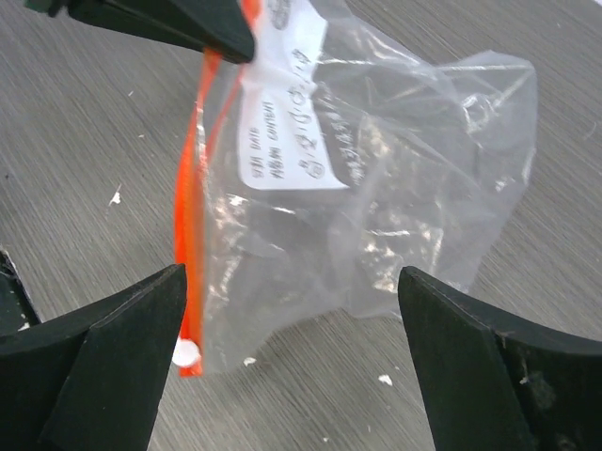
- Lateral shift needed to align the end effector with the white label at pixel (289, 28) in mm? Tell me briefly.
- 2mm left, approximately.
- Quick one: depth of the white label at pixel (289, 28) in mm? Tell me briefly.
- Around 217mm.
- From the wrist camera, does the bag at pixel (381, 182) show up left or right of the gripper? Tell me briefly.
- The answer is right.
- how far ahead of the gripper tips is the bag at pixel (381, 182) along its axis
In mm, please. Tell me briefly.
- Roughly 170mm ahead of the tips.
